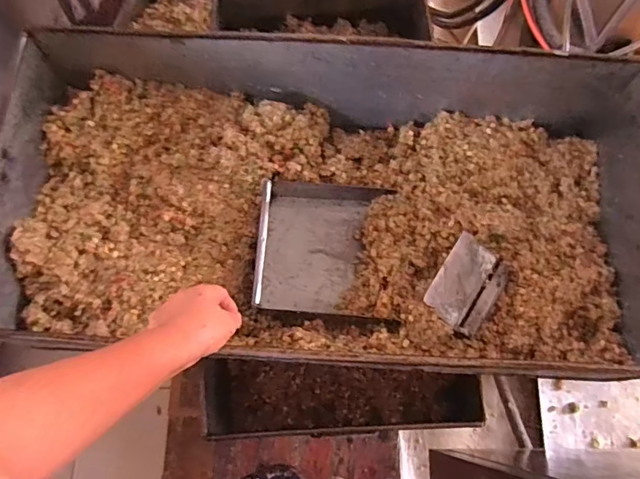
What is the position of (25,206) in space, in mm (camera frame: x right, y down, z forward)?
(-459, -49, 749)

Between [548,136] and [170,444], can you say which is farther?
[170,444]

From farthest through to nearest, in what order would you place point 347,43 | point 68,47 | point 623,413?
point 623,413 > point 68,47 > point 347,43

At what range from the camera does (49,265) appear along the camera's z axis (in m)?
0.699

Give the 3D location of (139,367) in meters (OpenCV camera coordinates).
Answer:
(-0.167, 0.119, 0.431)

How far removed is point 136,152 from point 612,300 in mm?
773

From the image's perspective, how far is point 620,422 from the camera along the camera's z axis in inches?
55.38

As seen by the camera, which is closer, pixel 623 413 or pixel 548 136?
pixel 548 136

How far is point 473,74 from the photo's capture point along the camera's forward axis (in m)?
0.726

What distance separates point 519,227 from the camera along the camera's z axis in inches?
27.99

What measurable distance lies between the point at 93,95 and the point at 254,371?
547 mm

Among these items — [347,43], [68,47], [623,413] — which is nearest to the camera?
[347,43]

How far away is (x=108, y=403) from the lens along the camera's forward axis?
0.392m

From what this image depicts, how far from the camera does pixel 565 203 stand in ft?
2.452

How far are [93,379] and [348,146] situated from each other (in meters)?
0.557

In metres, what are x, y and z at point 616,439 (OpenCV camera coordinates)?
(0.909, 0.616, 1.391)

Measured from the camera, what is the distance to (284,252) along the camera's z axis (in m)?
0.766

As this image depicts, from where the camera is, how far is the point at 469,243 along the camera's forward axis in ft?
2.300

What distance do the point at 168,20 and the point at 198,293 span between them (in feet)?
4.641

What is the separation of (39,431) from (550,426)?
1462mm

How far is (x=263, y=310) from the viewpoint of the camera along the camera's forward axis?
2.312 feet

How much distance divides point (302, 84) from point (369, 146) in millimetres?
150
